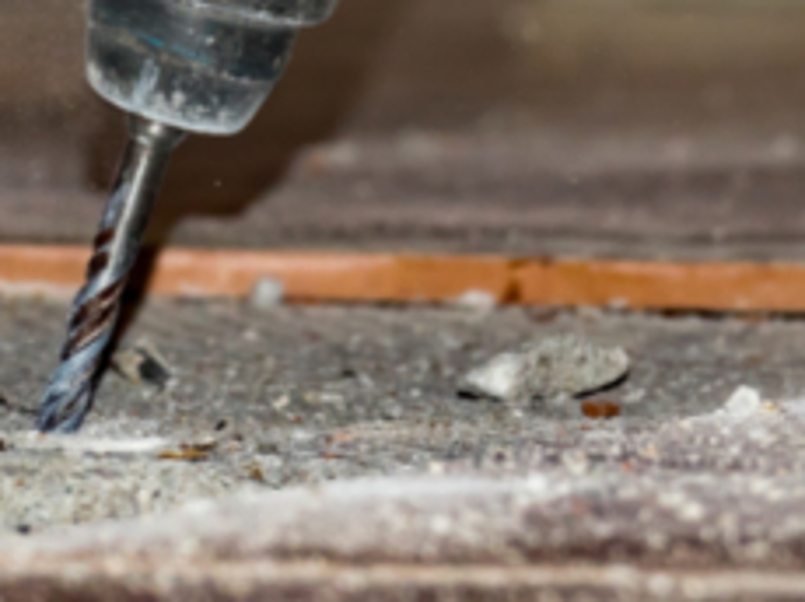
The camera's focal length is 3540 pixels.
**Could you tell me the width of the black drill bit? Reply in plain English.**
From the image, the width of the black drill bit is estimated at 1.1 cm.

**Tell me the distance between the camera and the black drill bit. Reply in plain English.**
The range from the camera to the black drill bit is 85.2 cm.

